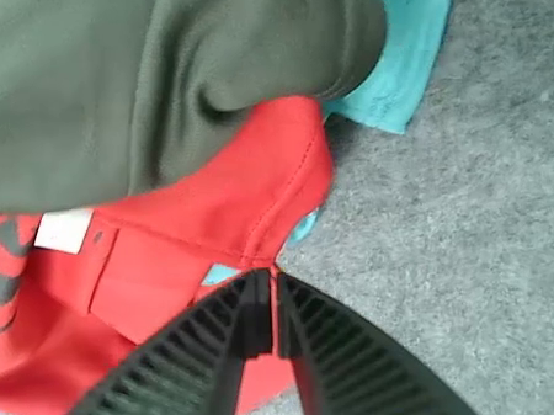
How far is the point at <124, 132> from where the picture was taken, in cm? 17.6 cm
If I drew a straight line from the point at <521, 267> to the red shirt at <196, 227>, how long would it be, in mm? 143 mm
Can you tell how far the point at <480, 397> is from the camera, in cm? 25.5 cm
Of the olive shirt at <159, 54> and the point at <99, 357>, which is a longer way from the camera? the point at <99, 357>
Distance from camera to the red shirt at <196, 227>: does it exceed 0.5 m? no
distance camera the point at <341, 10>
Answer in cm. 17.4 cm
